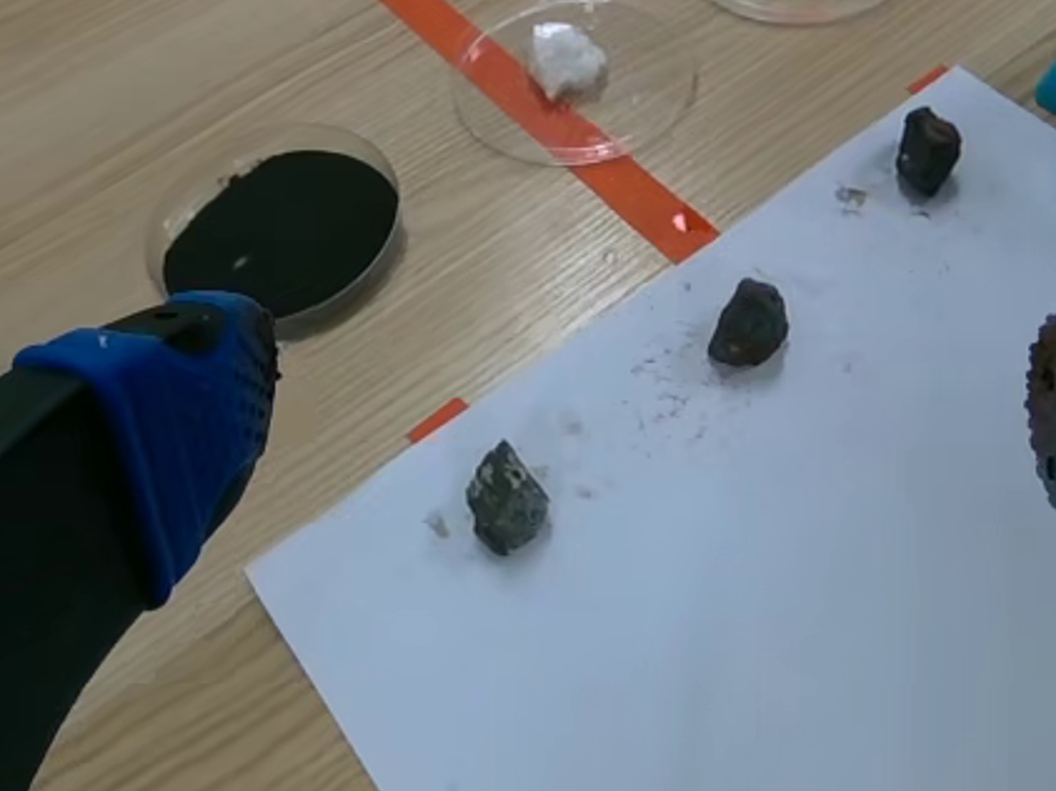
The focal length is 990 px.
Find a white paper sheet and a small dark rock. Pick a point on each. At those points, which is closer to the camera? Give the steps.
White paper sheet: pixel (802, 672), depth: about 24.9 cm
Small dark rock: pixel (751, 324), depth: about 28.9 cm
Depths: 24.9 < 28.9
Answer: white paper sheet
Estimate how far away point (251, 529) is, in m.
0.284
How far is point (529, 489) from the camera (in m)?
0.264
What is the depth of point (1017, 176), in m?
0.329
